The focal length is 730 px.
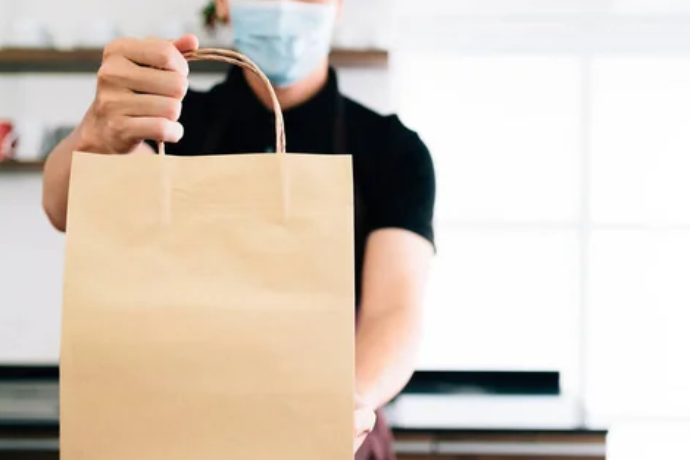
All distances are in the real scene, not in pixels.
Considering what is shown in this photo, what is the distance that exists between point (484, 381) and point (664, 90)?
4.61 ft

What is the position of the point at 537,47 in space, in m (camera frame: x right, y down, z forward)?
(0.77, -0.73, 2.91)

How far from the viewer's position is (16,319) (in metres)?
2.76

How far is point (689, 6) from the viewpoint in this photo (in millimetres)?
2846

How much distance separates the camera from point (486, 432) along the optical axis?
197 cm

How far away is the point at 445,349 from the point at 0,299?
1.71m

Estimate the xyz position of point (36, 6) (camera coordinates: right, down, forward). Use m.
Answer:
(-1.13, -0.82, 2.76)

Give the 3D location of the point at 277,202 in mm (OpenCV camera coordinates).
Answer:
(-57, -23, 615)

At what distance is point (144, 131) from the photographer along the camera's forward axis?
0.69 m

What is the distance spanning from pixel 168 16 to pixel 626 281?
2090mm

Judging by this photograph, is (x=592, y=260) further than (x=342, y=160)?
Yes

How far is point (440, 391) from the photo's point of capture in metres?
2.63

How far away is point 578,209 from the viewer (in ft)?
9.73

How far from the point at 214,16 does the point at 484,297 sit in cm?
149

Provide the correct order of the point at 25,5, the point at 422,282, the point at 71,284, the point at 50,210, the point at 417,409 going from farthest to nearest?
the point at 25,5
the point at 417,409
the point at 422,282
the point at 50,210
the point at 71,284

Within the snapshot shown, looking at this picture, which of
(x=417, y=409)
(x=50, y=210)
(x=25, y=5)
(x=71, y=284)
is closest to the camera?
(x=71, y=284)

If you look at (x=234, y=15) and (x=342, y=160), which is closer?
(x=342, y=160)

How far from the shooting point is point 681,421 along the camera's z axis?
3018mm

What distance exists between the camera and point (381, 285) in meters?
1.22

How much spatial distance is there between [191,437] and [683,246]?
112 inches

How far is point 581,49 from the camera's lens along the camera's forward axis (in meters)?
2.91

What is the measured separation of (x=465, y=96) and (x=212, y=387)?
98.5 inches

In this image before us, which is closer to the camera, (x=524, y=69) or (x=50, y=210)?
(x=50, y=210)
